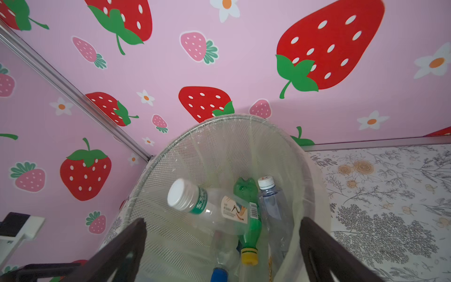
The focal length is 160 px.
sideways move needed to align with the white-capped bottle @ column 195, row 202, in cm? Best guess: 4.0 cm left.
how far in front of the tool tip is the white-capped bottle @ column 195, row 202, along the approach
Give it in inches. I'd say 4.5 in.
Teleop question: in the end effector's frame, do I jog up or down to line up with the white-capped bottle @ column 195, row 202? Go down.
